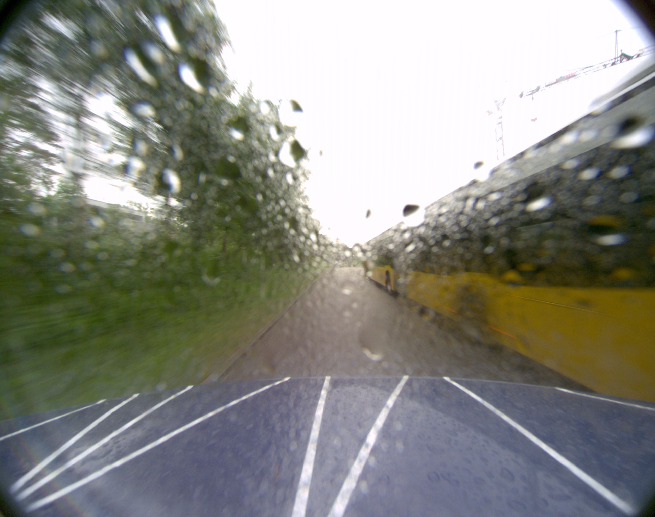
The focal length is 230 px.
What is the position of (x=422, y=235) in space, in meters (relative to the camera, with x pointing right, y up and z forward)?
(2.48, 0.67, 6.09)

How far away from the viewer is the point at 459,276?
425 centimetres

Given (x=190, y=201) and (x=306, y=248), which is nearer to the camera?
(x=190, y=201)

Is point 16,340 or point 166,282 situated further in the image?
point 166,282

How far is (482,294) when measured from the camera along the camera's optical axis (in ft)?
11.2

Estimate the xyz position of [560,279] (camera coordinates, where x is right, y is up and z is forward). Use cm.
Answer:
(261, -21, 259)

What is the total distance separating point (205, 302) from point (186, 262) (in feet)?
11.8

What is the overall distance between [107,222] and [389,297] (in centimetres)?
2635

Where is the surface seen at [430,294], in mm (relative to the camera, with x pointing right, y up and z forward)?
(2328, -770, 5239)

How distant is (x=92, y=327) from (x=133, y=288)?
5.27 feet

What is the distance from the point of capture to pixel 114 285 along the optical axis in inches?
241

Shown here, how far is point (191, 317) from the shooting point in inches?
220

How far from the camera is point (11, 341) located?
10.4 ft

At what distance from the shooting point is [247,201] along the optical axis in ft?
18.4

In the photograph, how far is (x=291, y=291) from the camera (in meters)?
11.1

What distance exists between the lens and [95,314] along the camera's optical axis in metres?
4.01

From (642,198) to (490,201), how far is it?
6.77 feet

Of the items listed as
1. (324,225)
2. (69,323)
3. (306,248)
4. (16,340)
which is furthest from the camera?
(324,225)

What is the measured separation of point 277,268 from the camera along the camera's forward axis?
67.8ft

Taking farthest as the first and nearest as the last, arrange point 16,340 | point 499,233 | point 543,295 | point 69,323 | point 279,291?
1. point 279,291
2. point 499,233
3. point 69,323
4. point 16,340
5. point 543,295

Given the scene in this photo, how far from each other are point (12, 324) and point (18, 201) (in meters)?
22.5

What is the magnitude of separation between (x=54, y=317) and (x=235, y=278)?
711 cm

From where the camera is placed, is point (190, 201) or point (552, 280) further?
point (190, 201)
